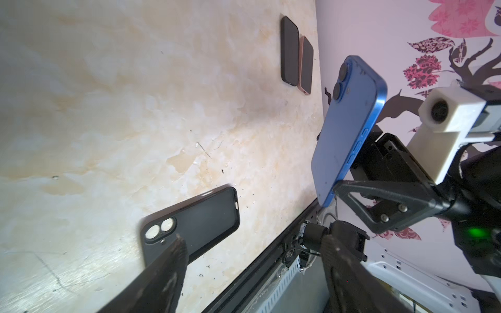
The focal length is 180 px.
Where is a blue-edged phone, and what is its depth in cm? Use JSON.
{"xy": [361, 89], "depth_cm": 13.8}
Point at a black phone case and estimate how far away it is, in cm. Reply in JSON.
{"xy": [206, 221], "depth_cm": 26.8}
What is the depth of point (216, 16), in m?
0.29
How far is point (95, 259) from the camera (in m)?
0.18
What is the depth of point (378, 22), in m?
0.56
